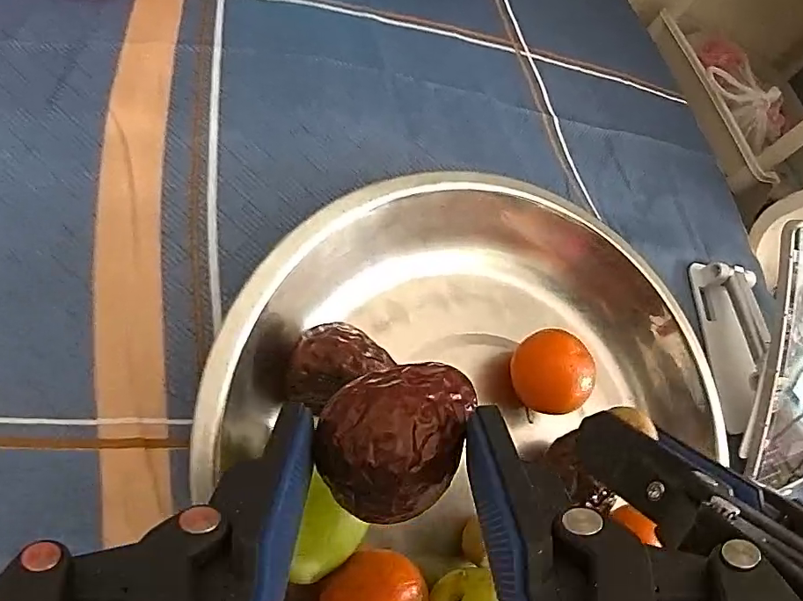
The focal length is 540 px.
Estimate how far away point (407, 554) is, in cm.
18.0
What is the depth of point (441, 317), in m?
0.23
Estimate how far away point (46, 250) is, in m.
0.17
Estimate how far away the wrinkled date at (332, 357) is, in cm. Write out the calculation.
True span ≈ 3.2 cm
Edges: (285, 388), (368, 336)
Apparent span = √((368 − 285)² + (388 − 336)²) = 98 px
Distance = focal length × true span / apparent span = 540 × 3.2 / 98 = 17.6 cm
